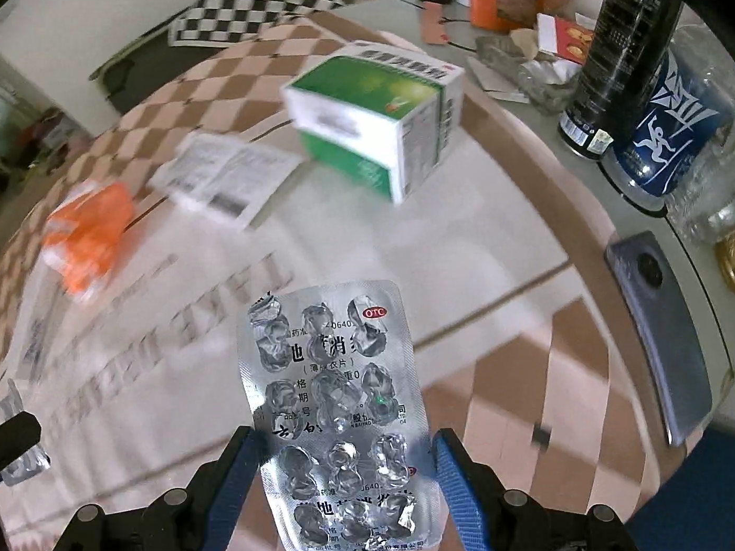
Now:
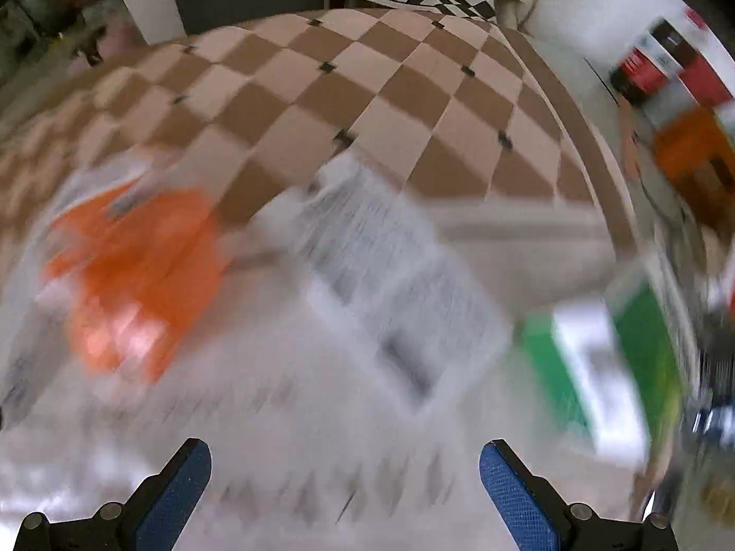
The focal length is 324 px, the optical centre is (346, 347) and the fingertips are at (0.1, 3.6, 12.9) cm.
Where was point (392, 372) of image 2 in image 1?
[220, 212]
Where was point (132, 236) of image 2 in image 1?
[89, 213]
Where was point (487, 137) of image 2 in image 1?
[283, 81]
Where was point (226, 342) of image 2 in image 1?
[142, 248]
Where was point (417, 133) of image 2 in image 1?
[236, 104]
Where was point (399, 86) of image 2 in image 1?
[228, 88]
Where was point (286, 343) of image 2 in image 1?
[168, 230]
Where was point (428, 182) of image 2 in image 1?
[240, 122]
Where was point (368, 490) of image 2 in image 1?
[225, 302]
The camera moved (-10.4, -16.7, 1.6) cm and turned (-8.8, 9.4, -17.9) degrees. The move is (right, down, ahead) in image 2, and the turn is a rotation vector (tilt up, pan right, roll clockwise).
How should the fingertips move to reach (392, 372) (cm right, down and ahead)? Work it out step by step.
In image 1: (220, 212)
Lens distortion: too large to triangulate
Depth by eye ~ 16.4 cm
Right of the camera = (x - centre x) * depth / focal length = (392 - 346) * 16.4 / 324 = 2.3 cm
Down from the camera = (y - centre y) * depth / focal length = (372 - 347) * 16.4 / 324 = 1.3 cm
From the fingertips = (right, down, depth) - fingertips = (2.3, 1.3, 16.4) - (0.1, 3.6, 12.9) = (2.2, -2.3, 3.5) cm
Would the fingertips close on that exact spot? no
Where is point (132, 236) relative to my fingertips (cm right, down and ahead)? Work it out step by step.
In image 1: (89, 213)
Lens distortion: too large to triangulate
Depth by eye ~ 13.4 cm
Right of the camera ~ -11.1 cm
Down from the camera ~ -5.8 cm
From the fingertips = (right, down, depth) - fingertips = (-11.1, -5.8, 13.4) - (0.1, 3.6, 12.9) = (-11.2, -9.4, 0.5) cm
Would the fingertips close on that exact spot? no
